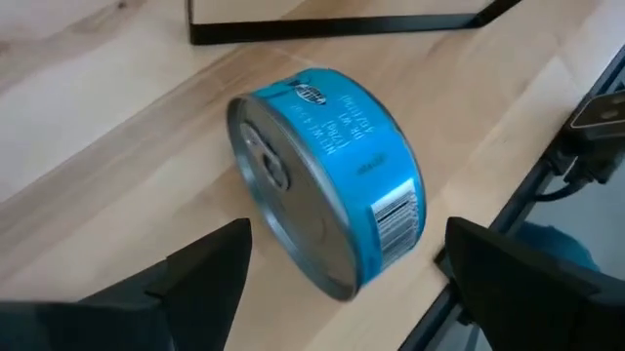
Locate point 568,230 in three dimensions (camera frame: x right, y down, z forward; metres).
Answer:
(0.199, 0.040, 0.245)

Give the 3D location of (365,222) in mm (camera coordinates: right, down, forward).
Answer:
(15, 13, 93)

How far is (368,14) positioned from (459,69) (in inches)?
3.06

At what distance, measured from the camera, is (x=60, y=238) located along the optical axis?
135mm

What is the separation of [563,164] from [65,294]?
32.1 centimetres

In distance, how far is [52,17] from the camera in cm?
14.3

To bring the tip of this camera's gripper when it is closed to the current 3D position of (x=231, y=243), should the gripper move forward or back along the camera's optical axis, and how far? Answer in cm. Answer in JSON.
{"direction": "back", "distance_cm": 2.2}

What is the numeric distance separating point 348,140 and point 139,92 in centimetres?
11.7

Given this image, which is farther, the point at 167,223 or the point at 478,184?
the point at 478,184

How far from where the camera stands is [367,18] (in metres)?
0.203

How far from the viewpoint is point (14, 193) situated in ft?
0.431

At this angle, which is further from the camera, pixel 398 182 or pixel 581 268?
pixel 398 182

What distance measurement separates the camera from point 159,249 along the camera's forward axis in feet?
0.486

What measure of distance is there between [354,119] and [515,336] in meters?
0.068

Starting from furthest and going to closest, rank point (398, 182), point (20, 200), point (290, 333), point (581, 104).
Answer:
point (581, 104) → point (290, 333) → point (20, 200) → point (398, 182)

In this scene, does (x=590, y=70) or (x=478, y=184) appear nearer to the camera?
(x=478, y=184)

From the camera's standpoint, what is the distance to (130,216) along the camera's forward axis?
14.6 centimetres

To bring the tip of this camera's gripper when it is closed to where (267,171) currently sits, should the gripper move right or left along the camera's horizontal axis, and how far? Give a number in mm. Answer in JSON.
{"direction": "left", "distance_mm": 30}

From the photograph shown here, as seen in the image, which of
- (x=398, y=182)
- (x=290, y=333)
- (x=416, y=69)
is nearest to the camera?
(x=398, y=182)

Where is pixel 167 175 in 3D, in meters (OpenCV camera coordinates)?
(-0.072, -0.002, 0.153)

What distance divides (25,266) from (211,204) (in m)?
0.078

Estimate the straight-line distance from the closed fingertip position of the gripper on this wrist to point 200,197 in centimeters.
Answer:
8.3

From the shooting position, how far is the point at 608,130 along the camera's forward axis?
21.8 cm

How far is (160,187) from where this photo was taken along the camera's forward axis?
0.151 meters

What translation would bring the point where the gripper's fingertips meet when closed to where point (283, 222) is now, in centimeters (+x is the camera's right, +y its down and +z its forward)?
(-2.5, 0.2, 4.0)

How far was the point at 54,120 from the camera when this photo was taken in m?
0.139

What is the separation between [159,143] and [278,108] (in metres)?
0.088
